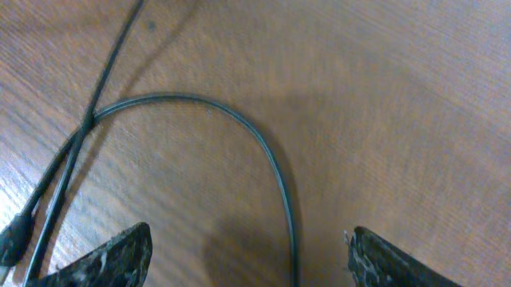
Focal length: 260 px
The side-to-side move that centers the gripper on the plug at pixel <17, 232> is 10.3 centimeters left.
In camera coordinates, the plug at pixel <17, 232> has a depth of 11.2 centimeters.
